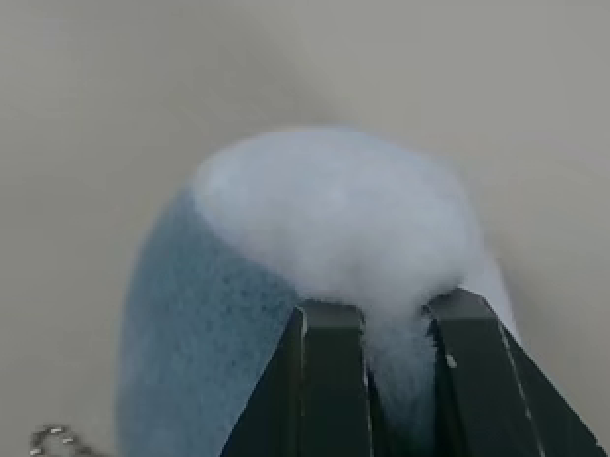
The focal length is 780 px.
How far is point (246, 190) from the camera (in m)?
0.102
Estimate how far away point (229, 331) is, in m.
0.096
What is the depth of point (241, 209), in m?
0.100
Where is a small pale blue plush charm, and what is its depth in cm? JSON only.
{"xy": [331, 215], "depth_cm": 9.4}
